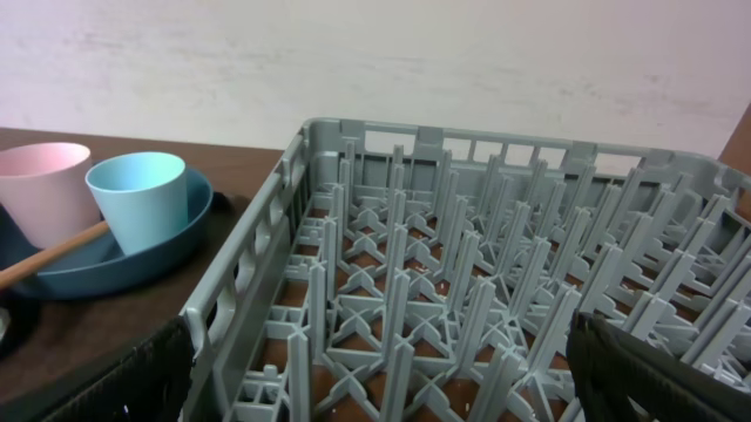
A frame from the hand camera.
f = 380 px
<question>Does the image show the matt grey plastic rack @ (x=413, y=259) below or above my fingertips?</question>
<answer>In the image, the matt grey plastic rack @ (x=413, y=259) is above the fingertips.</answer>
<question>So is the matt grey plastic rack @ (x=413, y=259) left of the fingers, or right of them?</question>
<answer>Right.</answer>
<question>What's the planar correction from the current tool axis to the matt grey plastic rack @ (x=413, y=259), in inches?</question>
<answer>It's 1.6 in right and 5.2 in down in the gripper's frame.</answer>
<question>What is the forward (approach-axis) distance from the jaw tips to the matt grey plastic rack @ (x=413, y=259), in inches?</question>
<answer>The matt grey plastic rack @ (x=413, y=259): 10.0 in.</answer>
